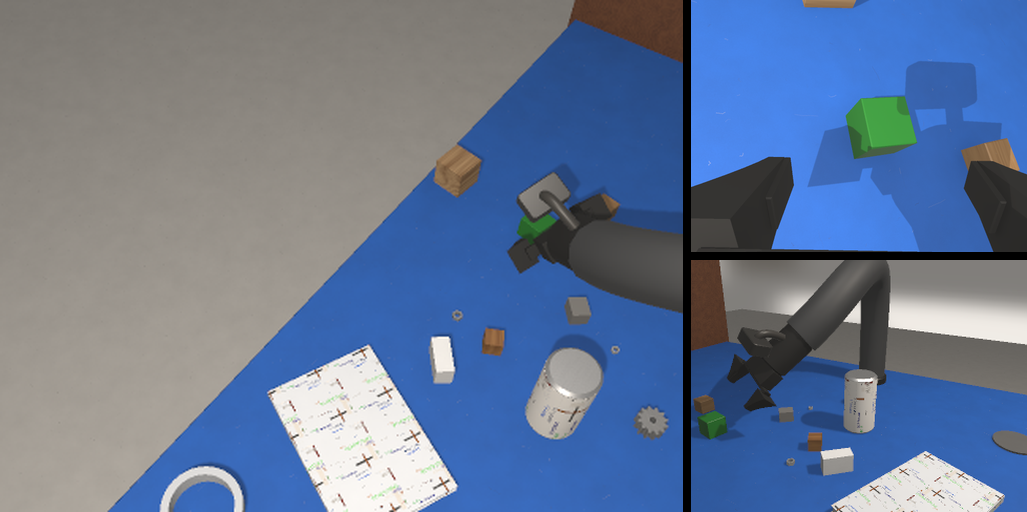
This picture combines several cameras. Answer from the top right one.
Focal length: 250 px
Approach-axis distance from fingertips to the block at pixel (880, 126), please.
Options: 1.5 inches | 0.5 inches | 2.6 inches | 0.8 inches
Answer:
2.6 inches
